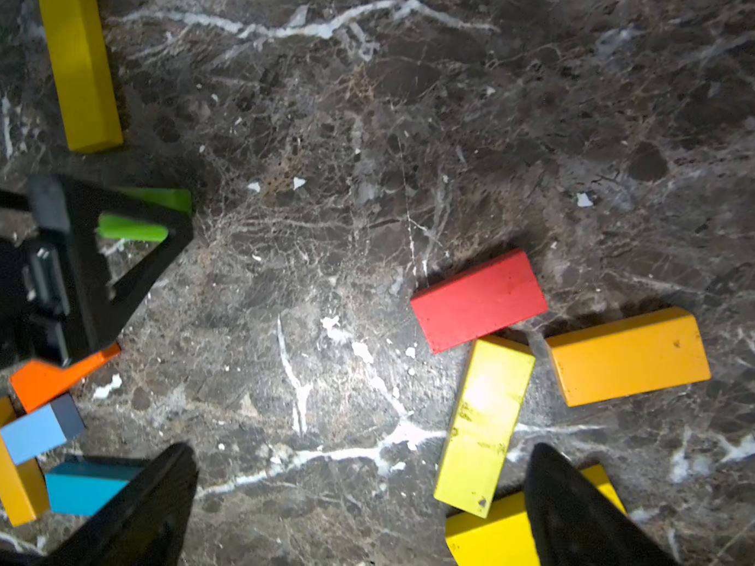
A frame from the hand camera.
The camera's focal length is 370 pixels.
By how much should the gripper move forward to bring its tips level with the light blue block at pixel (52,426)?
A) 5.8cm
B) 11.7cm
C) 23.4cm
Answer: B
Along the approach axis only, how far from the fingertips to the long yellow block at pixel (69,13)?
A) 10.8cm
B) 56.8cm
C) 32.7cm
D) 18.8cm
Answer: D
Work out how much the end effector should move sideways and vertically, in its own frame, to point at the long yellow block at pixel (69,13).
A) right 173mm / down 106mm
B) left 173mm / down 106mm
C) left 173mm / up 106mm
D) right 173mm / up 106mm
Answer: C
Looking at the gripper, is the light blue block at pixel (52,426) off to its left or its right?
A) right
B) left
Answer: B
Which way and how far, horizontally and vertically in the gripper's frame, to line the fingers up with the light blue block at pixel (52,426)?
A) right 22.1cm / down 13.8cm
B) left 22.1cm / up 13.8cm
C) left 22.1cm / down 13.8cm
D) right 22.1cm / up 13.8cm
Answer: C
